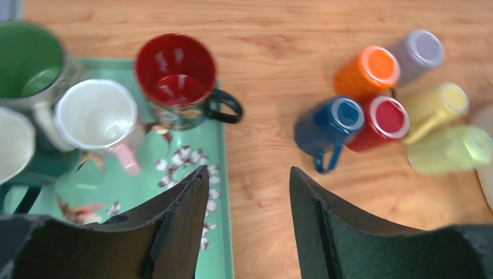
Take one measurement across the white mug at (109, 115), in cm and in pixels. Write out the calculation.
Real size: about 8.1 cm
Endpoints: (91, 151), (124, 87)
Size in pixels = sqrt((124 - 91)^2 + (151 - 87)^2) = 72 px
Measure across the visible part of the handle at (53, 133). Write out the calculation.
Real size: about 6.3 cm
Endpoints: (37, 104), (64, 151)
Size in pixels = sqrt((64 - 37)^2 + (151 - 104)^2) = 54 px
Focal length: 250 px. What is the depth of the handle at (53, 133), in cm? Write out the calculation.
Distance from the camera = focal length * real size / size in pixels = 250 * 6.3 / 54 = 29.2 cm
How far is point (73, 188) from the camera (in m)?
0.36
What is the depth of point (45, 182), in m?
0.32
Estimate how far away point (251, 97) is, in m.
0.46
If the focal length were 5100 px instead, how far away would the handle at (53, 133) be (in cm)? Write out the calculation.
Distance from the camera = focal length * real size / size in pixels = 5100 * 6.3 / 54 = 595.0 cm
